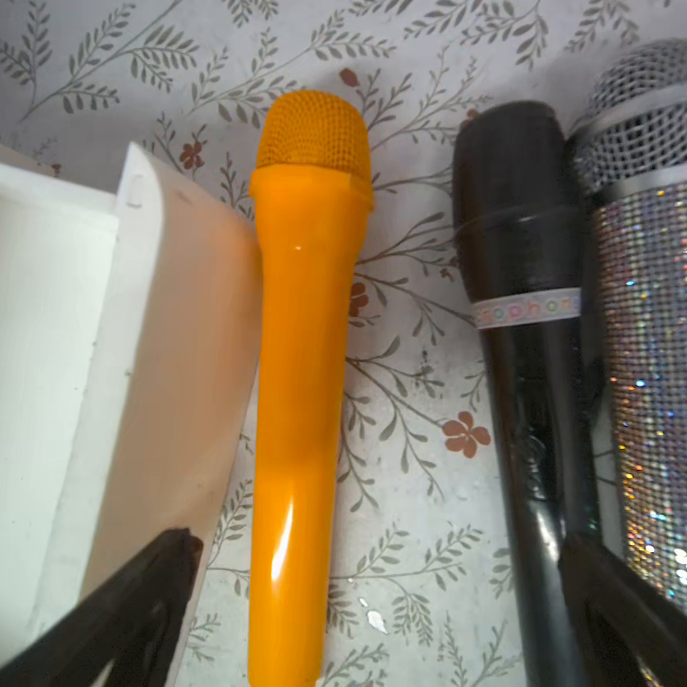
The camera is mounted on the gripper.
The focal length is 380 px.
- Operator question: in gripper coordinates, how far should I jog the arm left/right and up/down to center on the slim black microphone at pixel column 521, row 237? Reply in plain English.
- Move 1.9 in to the right and 2.3 in up.
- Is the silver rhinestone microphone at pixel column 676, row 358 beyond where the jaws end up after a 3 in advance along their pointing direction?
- Nope.
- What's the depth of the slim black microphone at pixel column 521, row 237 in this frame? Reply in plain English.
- Estimated at 5.1 in.
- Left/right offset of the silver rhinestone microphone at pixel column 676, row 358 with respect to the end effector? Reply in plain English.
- 3.9 in to the right or so.
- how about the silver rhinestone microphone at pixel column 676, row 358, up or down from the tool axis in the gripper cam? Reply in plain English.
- Needs to go up.
